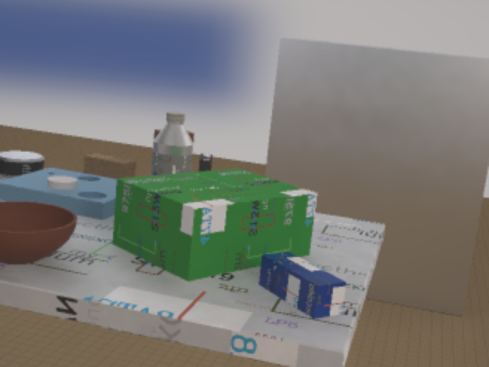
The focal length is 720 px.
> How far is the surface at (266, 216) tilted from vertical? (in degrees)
0
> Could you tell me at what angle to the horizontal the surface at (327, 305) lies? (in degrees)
90
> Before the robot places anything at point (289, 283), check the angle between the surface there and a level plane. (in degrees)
90
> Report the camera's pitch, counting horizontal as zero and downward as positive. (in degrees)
12
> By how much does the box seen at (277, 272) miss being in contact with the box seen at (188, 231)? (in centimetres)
5
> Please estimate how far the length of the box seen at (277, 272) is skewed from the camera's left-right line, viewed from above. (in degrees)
57
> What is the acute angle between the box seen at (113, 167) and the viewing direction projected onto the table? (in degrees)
66
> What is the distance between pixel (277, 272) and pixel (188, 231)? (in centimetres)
12
